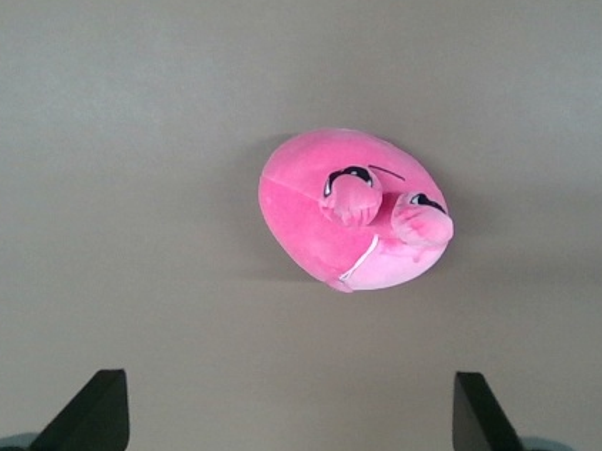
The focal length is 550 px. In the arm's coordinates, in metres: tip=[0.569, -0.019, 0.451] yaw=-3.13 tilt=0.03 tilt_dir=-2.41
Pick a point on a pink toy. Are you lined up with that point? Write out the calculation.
Pink toy: at (357, 211)
Going straight down, the gripper lands at: (306, 238)
Error right in the image ≈ 0.041 m
Error up in the image ≈ 0.033 m
Image right, in the arm's axes = (cos(yaw), sin(yaw)) = (cos(-3.13), sin(-3.13)) = (-1.000, -0.012)
Image up, in the arm's axes = (-sin(yaw), cos(yaw)) = (0.012, -1.000)
Move = error right × image right + error up × image up = 0.041 × (-1.000, -0.012) + 0.033 × (0.012, -1.000) = (-0.041, -0.033) m
Target = tip + move = (0.569, -0.019) + (-0.041, -0.033) = (0.528, -0.052) m
Length of the move = √((-0.041)² + (-0.033)²) = 0.053 m
Lined up (within 0.02 m)? 0.053 ≥ 0.02, so no
